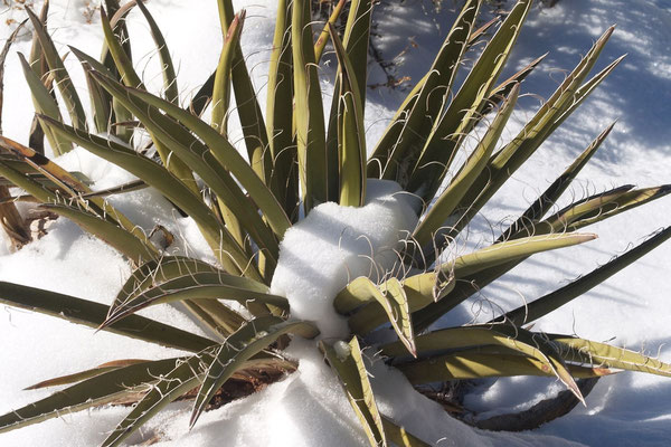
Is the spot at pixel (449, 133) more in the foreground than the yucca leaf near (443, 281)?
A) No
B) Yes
A
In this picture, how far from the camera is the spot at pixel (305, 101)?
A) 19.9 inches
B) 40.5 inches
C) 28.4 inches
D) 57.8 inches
B
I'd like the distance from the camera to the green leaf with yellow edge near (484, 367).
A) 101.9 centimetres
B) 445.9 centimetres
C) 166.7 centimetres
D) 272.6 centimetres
A
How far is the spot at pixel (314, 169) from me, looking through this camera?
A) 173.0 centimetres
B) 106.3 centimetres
B
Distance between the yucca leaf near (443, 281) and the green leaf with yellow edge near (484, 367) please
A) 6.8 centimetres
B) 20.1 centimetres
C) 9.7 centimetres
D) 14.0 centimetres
D
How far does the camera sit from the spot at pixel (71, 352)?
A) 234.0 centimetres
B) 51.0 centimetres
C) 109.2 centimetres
C
